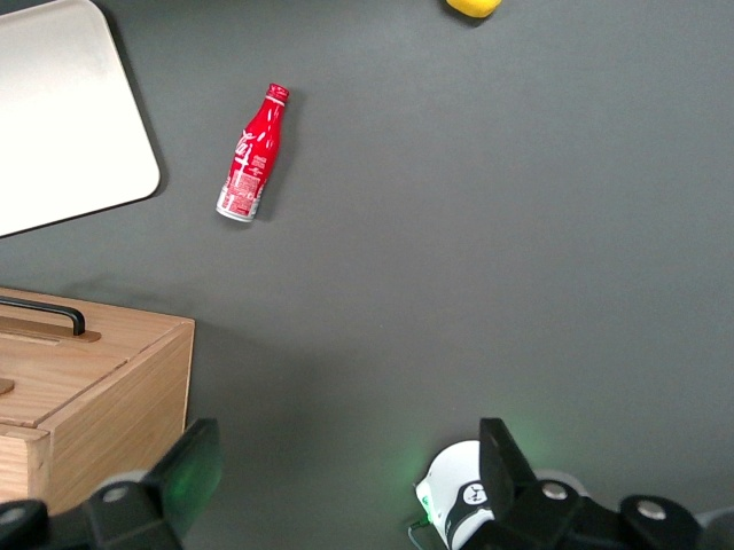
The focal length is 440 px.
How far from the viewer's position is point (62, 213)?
2.112 ft

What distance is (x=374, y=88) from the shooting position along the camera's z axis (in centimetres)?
61.6

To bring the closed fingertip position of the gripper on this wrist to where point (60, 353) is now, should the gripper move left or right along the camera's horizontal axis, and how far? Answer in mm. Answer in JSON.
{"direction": "left", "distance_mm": 346}

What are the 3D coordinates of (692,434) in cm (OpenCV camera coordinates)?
(54.5, 27.2, 74.5)

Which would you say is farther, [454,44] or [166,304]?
[166,304]

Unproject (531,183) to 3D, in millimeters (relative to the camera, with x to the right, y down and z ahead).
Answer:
(234, -135, 649)

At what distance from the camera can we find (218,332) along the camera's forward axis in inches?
27.13

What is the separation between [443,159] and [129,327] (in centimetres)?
50.0

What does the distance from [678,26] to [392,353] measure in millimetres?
618

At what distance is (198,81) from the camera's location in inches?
24.00

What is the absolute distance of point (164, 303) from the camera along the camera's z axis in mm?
678

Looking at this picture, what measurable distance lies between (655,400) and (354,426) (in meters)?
0.502

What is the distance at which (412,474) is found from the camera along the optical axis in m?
0.750

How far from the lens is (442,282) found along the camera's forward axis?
2.227 ft

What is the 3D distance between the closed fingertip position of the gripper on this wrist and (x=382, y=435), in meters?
0.617

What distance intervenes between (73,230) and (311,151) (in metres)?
0.374

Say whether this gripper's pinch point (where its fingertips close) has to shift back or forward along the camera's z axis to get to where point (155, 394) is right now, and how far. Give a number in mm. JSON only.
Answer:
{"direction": "forward", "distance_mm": 420}

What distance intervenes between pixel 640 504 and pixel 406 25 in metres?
0.641

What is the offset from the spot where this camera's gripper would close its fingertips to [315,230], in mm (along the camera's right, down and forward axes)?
(-74, -120, 502)

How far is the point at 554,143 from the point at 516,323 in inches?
10.87

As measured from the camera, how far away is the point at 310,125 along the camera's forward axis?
625 mm

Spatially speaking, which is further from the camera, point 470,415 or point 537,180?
point 470,415

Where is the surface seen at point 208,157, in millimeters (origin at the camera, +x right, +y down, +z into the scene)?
(-235, -170, 632)

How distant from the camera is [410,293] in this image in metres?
0.681

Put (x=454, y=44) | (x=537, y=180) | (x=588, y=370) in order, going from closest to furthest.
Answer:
(x=454, y=44) < (x=537, y=180) < (x=588, y=370)

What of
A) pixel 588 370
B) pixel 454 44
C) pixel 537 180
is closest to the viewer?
pixel 454 44

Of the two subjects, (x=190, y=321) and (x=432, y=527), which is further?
(x=432, y=527)
